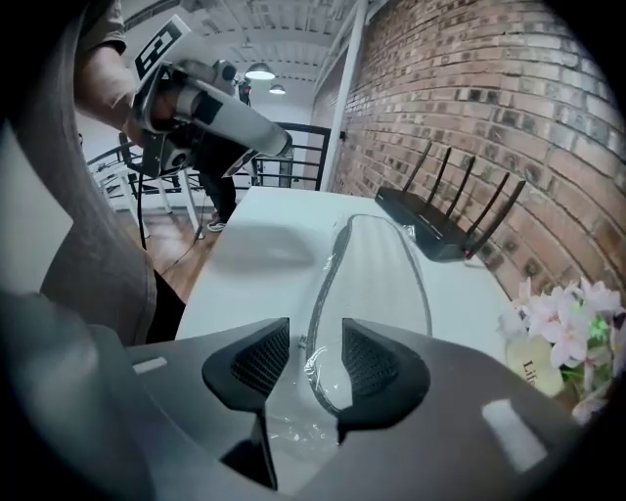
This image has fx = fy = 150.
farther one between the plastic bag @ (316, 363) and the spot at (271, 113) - the spot at (271, 113)
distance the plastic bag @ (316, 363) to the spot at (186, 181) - 51.4 inches
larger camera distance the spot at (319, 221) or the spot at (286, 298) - the spot at (319, 221)
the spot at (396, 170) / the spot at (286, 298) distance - 31.3 inches
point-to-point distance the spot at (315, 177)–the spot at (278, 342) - 73.3 inches
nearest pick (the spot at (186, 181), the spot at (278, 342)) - the spot at (278, 342)
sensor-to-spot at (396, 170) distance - 25.4 inches
